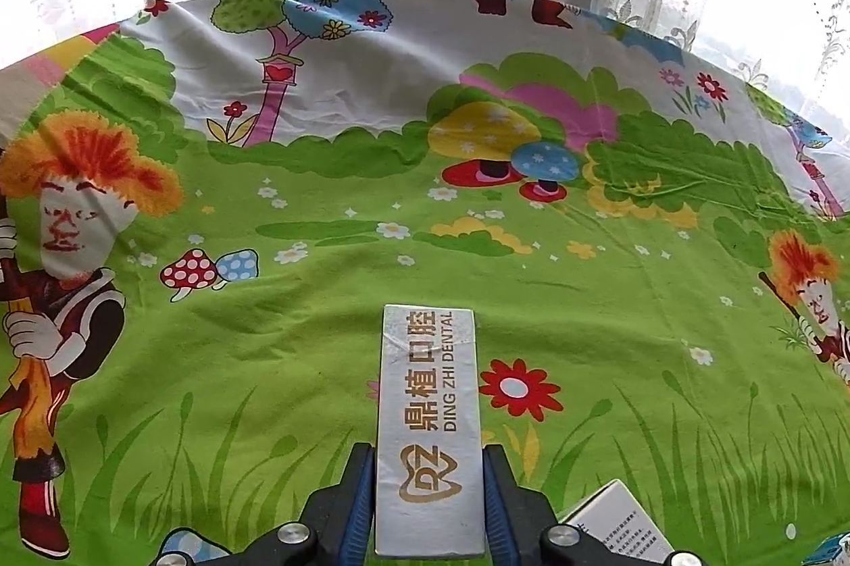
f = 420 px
i wonder if the long white dental box is wider than 0.5 inches
Return a boolean.

true

